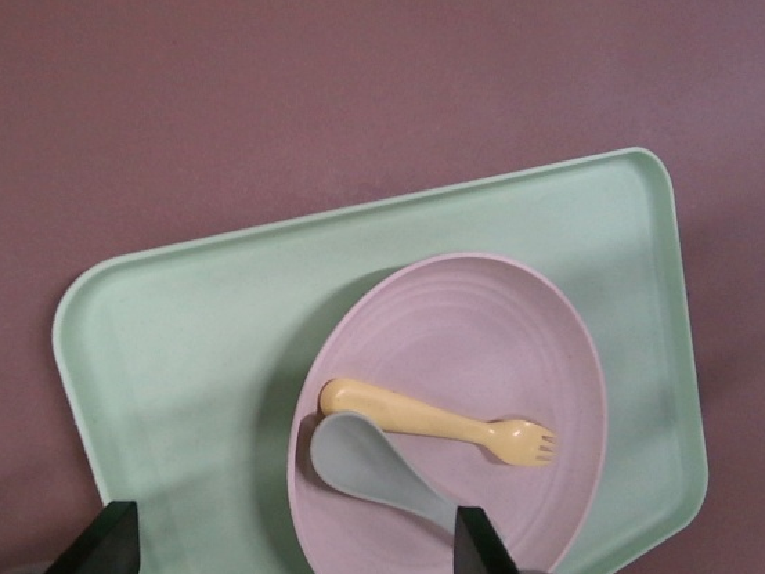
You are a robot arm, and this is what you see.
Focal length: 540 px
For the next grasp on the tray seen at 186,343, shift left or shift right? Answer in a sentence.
With respect to the fingers, the tray seen at 186,343 is located on the left.

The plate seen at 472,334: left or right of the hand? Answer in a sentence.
From the hand's current position, the plate seen at 472,334 is to the right.

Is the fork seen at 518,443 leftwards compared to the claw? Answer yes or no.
no

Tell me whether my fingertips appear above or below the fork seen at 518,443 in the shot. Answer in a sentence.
The fingertips appear below the fork seen at 518,443 in the shot.

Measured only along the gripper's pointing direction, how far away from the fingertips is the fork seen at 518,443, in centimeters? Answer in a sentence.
For the fingertips to be even with the fork seen at 518,443, the arm must advance 13.0 cm.

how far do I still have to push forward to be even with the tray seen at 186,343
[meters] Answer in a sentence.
For the fingertips to be even with the tray seen at 186,343, the arm must advance 0.080 m.

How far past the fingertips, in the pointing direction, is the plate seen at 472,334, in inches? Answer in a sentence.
Depth-wise, along the approach, the plate seen at 472,334 lies in front of the fingers by 5.1 in.

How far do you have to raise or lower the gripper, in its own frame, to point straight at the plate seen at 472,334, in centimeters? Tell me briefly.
It's 5.0 cm up in the gripper's frame.

